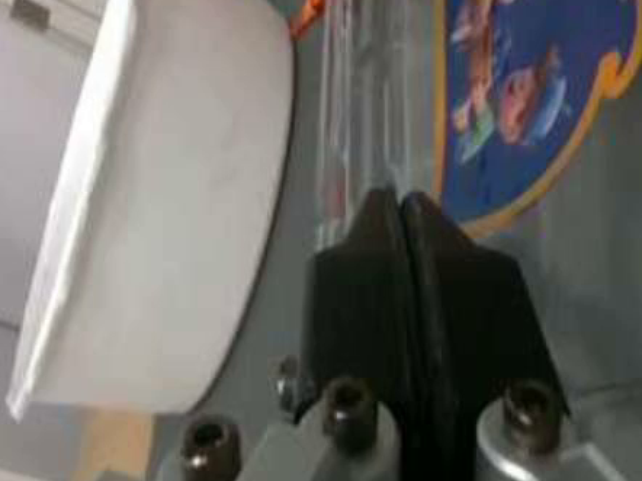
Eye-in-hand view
[INFO] depth at pixel x=71, y=473: 820mm
[INFO] farther from camera (pixel x=170, y=201 vs pixel x=6, y=287): pixel x=6, y=287
[INFO] measured distance pixel x=6, y=287 to pixel x=170, y=201: 859mm
[INFO] camera-to-pixel x=241, y=307 distance: 350mm
